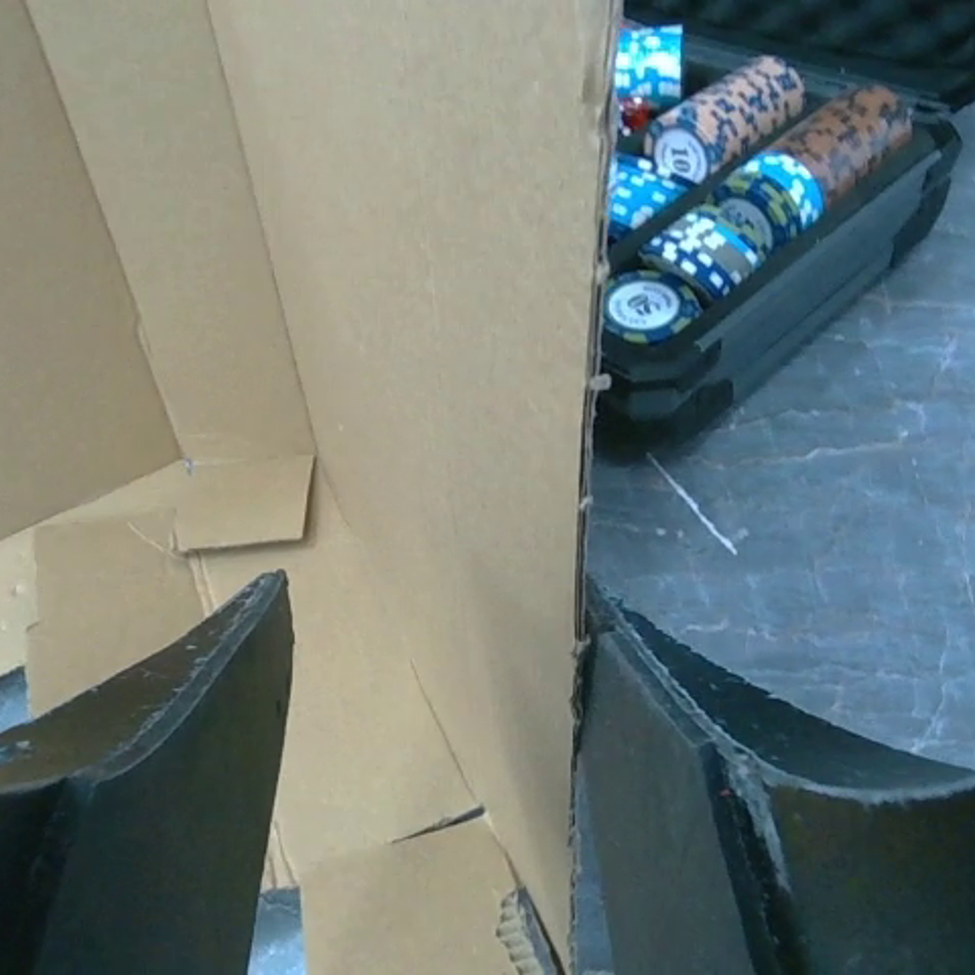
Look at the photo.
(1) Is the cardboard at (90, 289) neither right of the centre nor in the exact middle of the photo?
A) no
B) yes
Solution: B
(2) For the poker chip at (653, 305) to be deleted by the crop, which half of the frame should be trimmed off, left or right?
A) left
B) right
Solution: B
